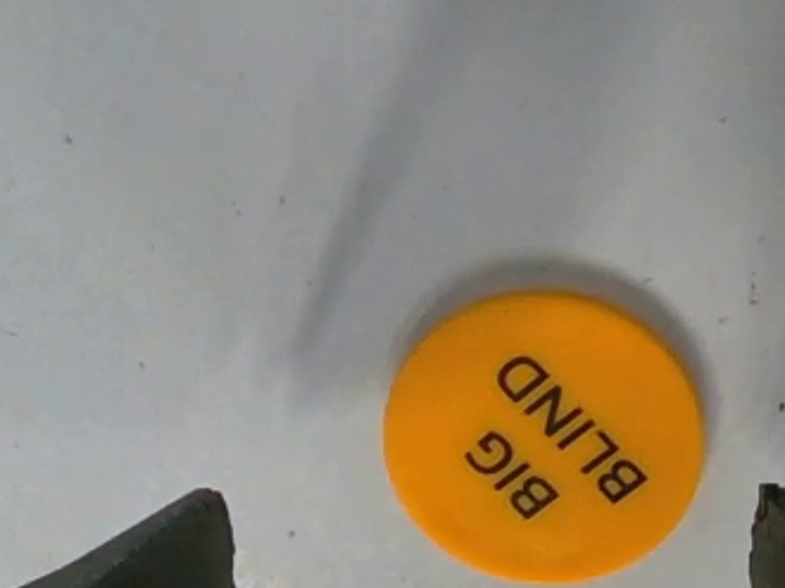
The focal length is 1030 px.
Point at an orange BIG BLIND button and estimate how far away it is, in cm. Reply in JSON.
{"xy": [545, 410], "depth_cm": 15.3}
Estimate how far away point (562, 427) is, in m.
0.15
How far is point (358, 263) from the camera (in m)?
0.15
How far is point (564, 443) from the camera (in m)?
0.15
